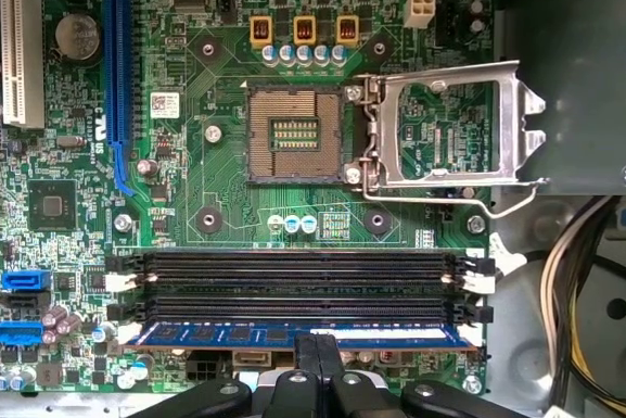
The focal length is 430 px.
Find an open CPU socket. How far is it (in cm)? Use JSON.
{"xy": [291, 131], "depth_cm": 18.9}
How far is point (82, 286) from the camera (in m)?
0.20
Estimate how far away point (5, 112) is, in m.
0.18
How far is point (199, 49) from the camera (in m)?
0.19
